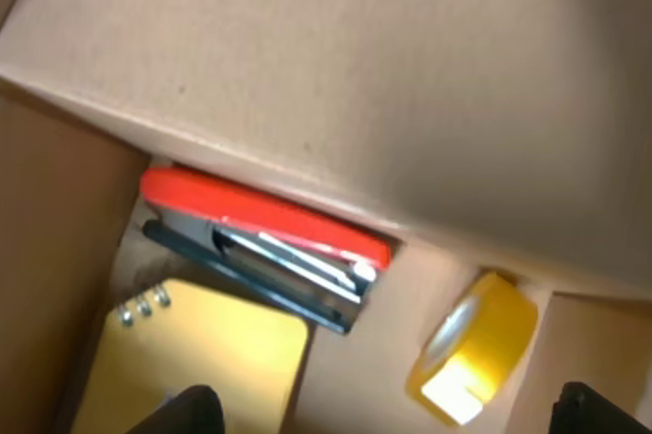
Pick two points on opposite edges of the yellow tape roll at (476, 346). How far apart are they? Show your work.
Real span ≈ 5.2 cm
Opposite edges: (429, 409), (519, 292)
Span in pixels = √((519 − 429)² + (409 − 292)²) = 148 px
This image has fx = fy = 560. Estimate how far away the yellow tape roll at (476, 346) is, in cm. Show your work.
Distance = focal length × real span / span in pixels = 560 × 5.2 / 148 = 19.7 cm
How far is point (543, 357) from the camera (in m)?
0.22
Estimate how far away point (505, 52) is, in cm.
15.2
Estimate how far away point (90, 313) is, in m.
0.24
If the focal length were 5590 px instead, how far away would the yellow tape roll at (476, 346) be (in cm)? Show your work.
Distance = focal length × real span / span in pixels = 5590 × 5.2 / 148 = 196.4 cm
